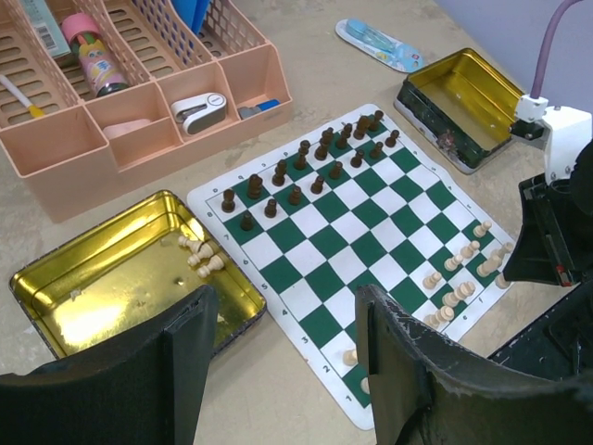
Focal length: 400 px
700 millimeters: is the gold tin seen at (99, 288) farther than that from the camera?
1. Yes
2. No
2. No
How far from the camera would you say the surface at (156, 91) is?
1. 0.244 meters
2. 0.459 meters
2. 0.459 meters
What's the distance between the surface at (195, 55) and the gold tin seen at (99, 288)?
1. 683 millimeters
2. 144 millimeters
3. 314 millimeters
3. 314 millimeters
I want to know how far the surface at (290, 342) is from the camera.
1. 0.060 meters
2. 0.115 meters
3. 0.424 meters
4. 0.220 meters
3. 0.424 meters
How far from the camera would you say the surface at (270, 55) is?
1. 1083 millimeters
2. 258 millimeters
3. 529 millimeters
3. 529 millimeters
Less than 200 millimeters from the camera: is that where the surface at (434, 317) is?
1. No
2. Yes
1. No
